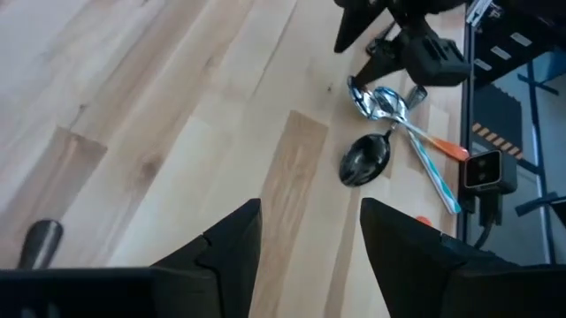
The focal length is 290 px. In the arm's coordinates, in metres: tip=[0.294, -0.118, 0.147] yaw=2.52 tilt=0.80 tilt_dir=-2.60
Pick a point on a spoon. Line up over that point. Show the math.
Spoon: pixel (380, 104)
Where the gripper would land: (230, 245)
Error right in the picture: about 0.165 m
Error up in the picture: about 0.168 m
Picture right, in the arm's axes = (cos(yaw), sin(yaw)) = (cos(2.52), sin(2.52)) = (-0.813, 0.582)
Picture up, in the arm's axes = (-sin(yaw), cos(yaw)) = (-0.582, -0.813)
Move = error right * picture right + error up * picture up = 0.165 * (-0.813, 0.582) + 0.168 * (-0.582, -0.813) = (-0.232, -0.041) m
New position = tip + move = (0.294, -0.118) + (-0.232, -0.041) = (0.062, -0.159) m
Distance to move = sqrt((-0.232)^2 + (-0.041)^2) = 0.236 m
Already lined up (within 0.02 m)? 0.236 >= 0.02, so no
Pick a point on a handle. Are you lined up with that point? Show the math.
Handle: pixel (451, 202)
Where the gripper would land: (230, 245)
Error right in the picture: about 0.251 m
Error up in the picture: about 0.055 m
Picture right, in the arm's axes = (cos(yaw), sin(yaw)) = (cos(2.52), sin(2.52)) = (-0.813, 0.582)
Picture up, in the arm's axes = (-sin(yaw), cos(yaw)) = (-0.582, -0.813)
Move = error right * picture right + error up * picture up = 0.251 * (-0.813, 0.582) + 0.055 * (-0.582, -0.813) = (-0.236, 0.101) m
New position = tip + move = (0.294, -0.118) + (-0.236, 0.101) = (0.058, -0.017) m
Distance to move = sqrt((-0.236)^2 + 0.101^2) = 0.257 m
Lined up (within 0.02 m)? 0.257 >= 0.02, so no
